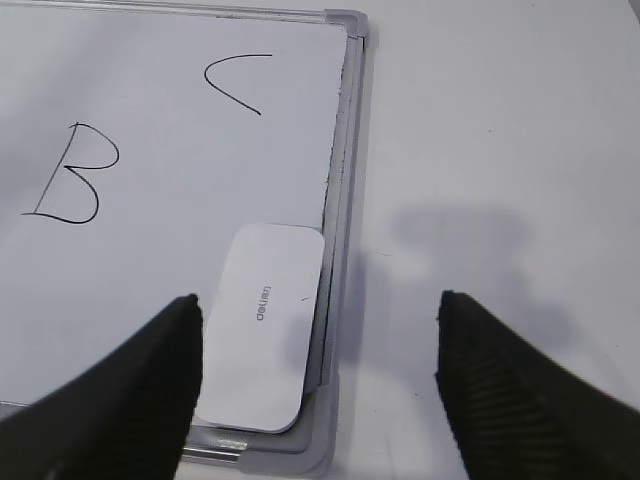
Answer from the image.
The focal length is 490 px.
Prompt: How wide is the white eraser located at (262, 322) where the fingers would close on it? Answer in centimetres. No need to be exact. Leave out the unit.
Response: 6

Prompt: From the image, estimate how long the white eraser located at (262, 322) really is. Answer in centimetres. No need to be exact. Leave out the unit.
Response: 13

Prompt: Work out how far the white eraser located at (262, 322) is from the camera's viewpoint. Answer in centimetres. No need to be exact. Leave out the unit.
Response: 28

